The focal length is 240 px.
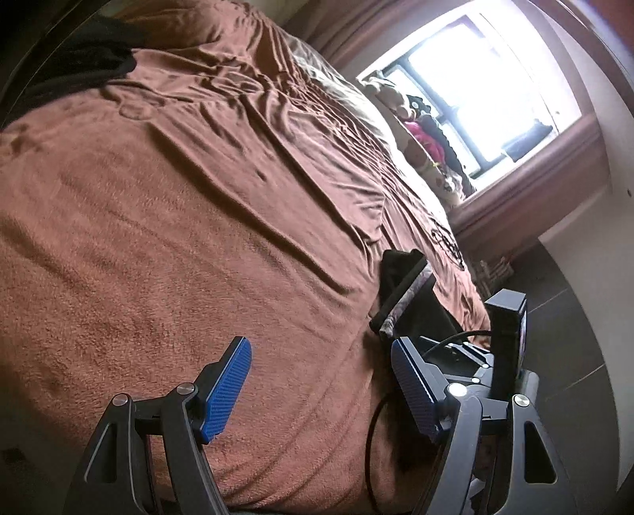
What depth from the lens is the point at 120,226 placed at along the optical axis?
4.47 inches

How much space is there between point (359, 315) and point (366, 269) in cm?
8.4

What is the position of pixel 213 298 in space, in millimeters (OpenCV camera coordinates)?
(-65, 16, 142)

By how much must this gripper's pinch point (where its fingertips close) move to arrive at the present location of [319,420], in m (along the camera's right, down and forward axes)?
(0.001, 0.066, 0.014)

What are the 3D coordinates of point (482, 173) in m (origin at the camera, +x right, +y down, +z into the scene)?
(1.776, -1.072, 2.027)

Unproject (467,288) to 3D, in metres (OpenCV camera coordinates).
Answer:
(0.539, 0.058, 0.759)

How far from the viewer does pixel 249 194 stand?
219 mm

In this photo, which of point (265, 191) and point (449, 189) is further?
point (449, 189)

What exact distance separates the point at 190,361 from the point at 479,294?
1.919m

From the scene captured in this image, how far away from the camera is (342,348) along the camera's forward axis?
20.1 centimetres

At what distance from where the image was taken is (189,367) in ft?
0.355

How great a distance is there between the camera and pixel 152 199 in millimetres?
141

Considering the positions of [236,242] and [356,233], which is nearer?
[236,242]

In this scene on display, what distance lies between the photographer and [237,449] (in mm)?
99

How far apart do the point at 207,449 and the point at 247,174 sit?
24.1 centimetres

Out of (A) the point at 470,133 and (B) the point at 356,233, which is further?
(A) the point at 470,133

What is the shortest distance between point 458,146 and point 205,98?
2.543m

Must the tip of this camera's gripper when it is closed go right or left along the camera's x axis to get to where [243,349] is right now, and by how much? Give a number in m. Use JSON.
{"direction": "left", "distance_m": 0.033}

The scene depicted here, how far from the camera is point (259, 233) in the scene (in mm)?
204

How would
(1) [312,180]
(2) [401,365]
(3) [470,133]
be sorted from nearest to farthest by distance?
1. (2) [401,365]
2. (1) [312,180]
3. (3) [470,133]

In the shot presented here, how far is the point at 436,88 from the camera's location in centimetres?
161.8

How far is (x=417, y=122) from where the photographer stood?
1.480 metres

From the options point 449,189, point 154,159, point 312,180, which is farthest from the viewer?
point 449,189

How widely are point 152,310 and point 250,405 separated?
0.248ft

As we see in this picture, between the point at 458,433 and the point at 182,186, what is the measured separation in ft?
0.729

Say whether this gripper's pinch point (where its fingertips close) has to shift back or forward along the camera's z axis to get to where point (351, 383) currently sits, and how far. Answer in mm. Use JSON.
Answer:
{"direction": "forward", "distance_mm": 55}

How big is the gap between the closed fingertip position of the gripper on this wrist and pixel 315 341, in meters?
0.057
